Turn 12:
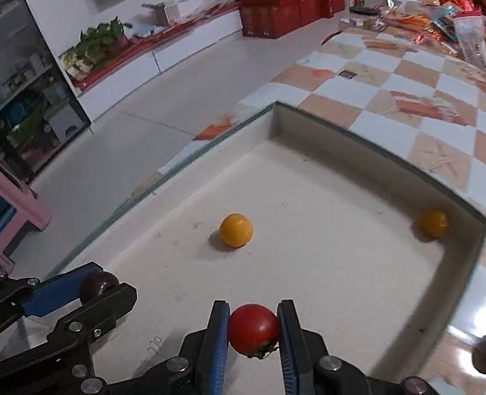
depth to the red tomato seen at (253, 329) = 10.3 centimetres
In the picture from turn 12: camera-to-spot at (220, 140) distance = 23.6 centimetres
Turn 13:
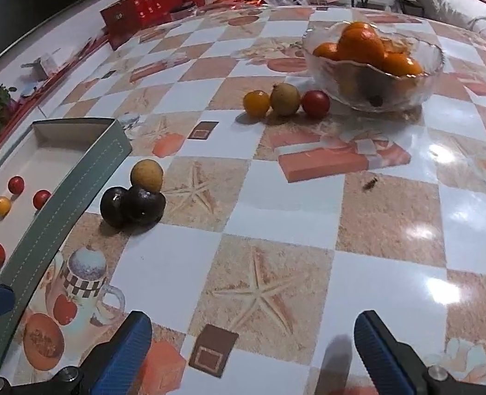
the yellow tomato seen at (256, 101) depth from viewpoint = 22.6 centimetres
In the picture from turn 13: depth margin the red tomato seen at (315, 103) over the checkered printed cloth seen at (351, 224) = 5.7 centimetres
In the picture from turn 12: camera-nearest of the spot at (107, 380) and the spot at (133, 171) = the spot at (107, 380)
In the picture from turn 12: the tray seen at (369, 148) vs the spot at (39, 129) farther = the spot at (39, 129)
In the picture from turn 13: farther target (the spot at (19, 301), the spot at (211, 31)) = the spot at (211, 31)
